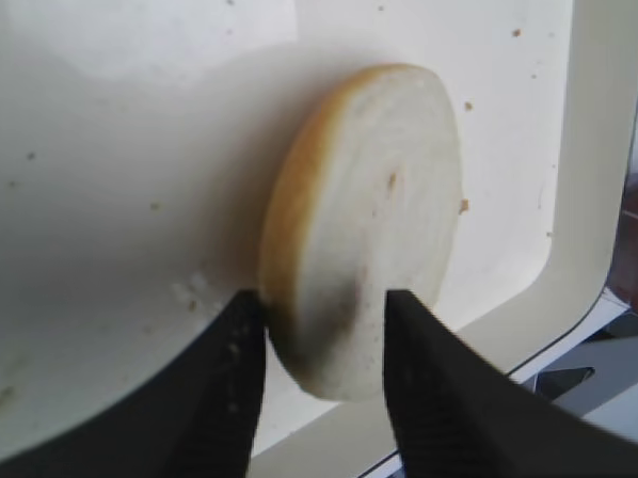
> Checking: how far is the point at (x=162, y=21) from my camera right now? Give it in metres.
0.116
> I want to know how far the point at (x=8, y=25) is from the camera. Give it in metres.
0.102
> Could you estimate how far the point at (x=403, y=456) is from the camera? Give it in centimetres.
10.5
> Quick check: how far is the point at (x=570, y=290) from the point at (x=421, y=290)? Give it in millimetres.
108
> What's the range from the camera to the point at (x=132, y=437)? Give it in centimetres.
6.4
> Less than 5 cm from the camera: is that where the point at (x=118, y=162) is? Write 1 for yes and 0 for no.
0
